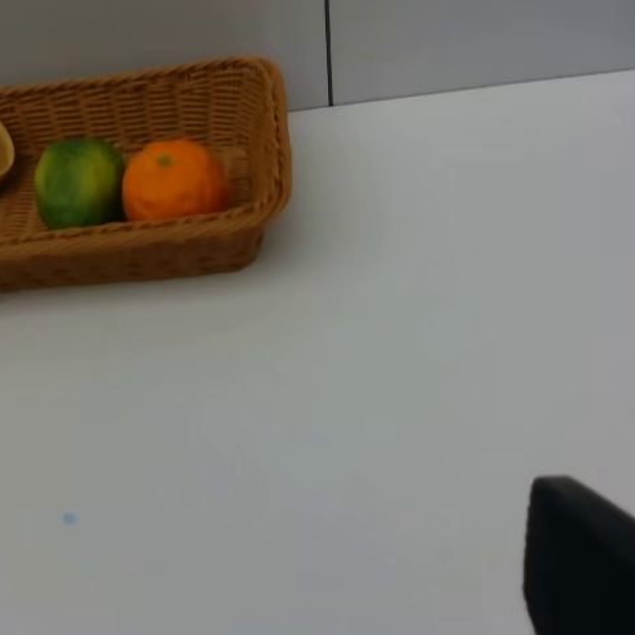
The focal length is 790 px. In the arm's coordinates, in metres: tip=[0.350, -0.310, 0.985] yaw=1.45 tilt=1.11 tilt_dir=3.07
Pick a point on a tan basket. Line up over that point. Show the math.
Tan basket: pixel (69, 258)
Going straight down, the gripper lands: below the image
Gap right in the image ≈ -0.132 m
Gap up in the image ≈ 0.321 m
Image right, in the arm's axes = (cos(yaw), sin(yaw)) = (cos(1.45), sin(1.45)) = (0.121, 0.993)
Image up, in the arm's axes = (-sin(yaw), cos(yaw)) = (-0.993, 0.121)
Move = gap right × image right + gap up × image up = -0.132 × (0.121, 0.993) + 0.321 × (-0.993, 0.121) = (-0.335, -0.092) m
New position = tip + move = (0.350, -0.310) + (-0.335, -0.092) = (0.015, -0.402) m
Length of the move = √((-0.335)² + (-0.092)²) = 0.347 m
Lined up to begin with (within 0.02 m)? 0.347 ≥ 0.02, so no
